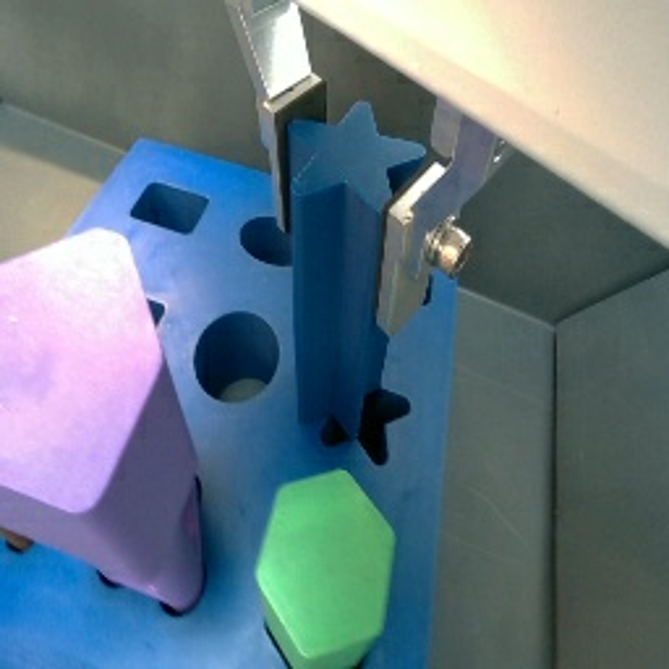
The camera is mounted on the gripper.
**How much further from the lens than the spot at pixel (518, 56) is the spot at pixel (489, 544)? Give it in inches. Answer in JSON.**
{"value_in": 6.2}

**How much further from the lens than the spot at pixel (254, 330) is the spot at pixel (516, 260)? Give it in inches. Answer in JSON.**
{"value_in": 2.3}

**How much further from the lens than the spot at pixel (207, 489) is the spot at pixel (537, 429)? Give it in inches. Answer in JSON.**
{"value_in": 3.3}

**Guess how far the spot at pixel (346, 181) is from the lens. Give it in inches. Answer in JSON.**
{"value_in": 4.6}

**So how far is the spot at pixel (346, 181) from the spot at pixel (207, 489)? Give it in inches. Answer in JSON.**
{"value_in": 4.6}

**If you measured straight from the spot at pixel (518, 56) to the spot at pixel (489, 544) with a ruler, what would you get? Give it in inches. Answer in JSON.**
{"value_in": 8.2}

